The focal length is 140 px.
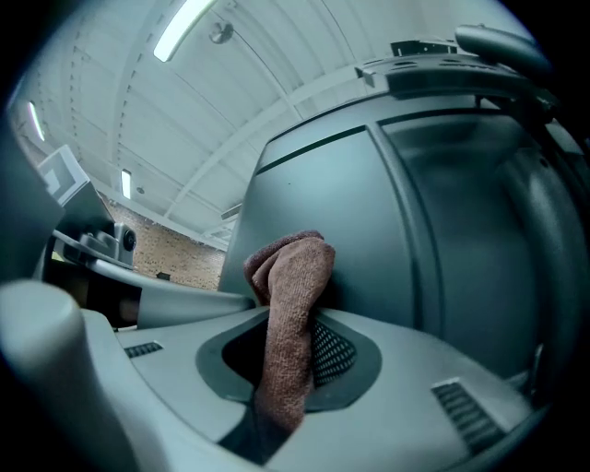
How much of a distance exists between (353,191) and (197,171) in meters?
2.60

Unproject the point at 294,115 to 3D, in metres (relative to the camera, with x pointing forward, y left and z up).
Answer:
(1.218, -0.001, 1.281)

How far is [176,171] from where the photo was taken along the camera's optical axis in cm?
188.4

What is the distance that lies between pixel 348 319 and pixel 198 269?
4640mm

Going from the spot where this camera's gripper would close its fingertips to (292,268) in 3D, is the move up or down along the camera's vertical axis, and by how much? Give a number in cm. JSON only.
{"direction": "up", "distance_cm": 3.0}

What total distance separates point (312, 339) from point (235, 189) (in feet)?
8.75

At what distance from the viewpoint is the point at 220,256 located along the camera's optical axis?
13.913 ft

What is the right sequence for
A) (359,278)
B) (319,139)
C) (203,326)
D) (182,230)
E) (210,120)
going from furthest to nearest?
(182,230) > (210,120) > (319,139) > (359,278) > (203,326)

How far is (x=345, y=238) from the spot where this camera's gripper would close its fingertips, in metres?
0.07

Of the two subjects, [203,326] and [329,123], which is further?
[329,123]

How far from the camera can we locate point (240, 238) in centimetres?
21.6

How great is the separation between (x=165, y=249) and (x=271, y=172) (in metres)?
4.33

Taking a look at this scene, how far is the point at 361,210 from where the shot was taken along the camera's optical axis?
0.12m

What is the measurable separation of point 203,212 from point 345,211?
3.63m

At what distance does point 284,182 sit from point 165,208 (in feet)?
13.62

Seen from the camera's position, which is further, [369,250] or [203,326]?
[369,250]

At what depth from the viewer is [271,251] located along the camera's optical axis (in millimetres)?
118

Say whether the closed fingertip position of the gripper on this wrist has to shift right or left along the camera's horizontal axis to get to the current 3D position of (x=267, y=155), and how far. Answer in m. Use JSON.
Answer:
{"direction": "left", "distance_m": 0.057}

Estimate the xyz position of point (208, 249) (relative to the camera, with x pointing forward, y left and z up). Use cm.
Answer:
(395.6, 268.8, -44.0)

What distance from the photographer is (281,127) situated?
1357mm

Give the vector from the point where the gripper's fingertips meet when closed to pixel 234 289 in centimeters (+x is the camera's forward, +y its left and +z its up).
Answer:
(6.6, 7.4, -2.0)

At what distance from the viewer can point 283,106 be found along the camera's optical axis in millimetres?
1069

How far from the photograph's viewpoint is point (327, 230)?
133 millimetres

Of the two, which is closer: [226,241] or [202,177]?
[202,177]

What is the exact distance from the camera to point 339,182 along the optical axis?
0.15 m

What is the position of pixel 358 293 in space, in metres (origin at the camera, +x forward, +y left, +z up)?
(0.095, -0.048, -0.044)

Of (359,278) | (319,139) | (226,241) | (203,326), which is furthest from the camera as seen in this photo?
(226,241)
